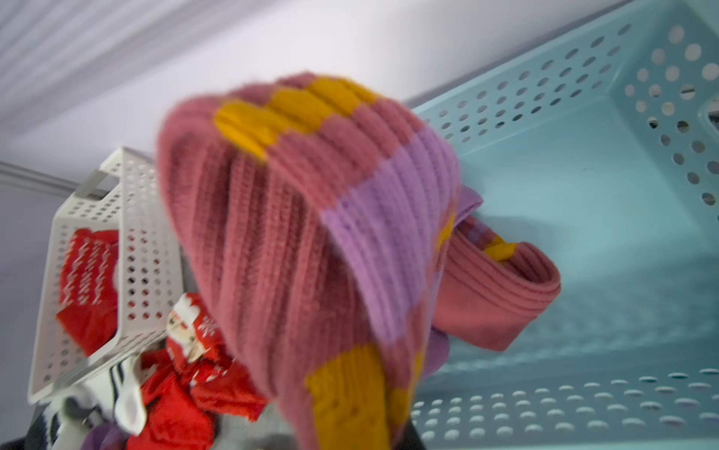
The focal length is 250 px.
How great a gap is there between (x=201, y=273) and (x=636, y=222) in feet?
0.91

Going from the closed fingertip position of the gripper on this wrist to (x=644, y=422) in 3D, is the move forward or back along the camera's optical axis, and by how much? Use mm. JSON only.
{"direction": "forward", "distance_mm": 30}

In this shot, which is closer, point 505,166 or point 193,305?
point 505,166

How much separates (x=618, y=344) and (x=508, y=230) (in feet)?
0.33

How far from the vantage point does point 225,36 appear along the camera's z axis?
183mm

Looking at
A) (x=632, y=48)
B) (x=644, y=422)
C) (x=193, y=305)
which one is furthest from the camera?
(x=193, y=305)

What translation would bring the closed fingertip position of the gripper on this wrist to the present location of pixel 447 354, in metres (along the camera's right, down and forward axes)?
(0.072, 0.056, 0.116)

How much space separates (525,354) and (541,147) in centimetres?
16.4

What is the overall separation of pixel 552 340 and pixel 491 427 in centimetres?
8.6

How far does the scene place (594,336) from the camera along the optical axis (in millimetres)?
184

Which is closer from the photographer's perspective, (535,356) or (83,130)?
(535,356)

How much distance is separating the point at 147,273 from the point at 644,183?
549 millimetres

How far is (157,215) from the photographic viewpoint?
40.9cm

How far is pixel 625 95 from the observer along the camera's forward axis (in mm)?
193

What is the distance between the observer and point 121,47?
199 millimetres

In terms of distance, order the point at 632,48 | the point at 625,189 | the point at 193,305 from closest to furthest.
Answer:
the point at 632,48 → the point at 625,189 → the point at 193,305

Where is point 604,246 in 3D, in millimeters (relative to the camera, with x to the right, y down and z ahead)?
(187, 20, 193)

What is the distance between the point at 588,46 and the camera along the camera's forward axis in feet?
0.55

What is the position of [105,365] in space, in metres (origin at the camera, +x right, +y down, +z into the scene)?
(-0.346, 0.184, 0.340)

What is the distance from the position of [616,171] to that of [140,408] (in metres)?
0.54

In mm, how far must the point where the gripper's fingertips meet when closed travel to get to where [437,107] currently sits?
178

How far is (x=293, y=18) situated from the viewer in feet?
0.55

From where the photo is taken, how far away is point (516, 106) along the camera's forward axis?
21.0cm

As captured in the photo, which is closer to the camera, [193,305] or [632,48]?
[632,48]

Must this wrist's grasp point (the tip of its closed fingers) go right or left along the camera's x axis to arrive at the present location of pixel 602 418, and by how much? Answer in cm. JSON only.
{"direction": "right", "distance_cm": 12.9}

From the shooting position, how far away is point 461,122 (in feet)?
0.71

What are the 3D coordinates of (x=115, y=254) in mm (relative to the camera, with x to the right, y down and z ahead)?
(-358, 49, 366)
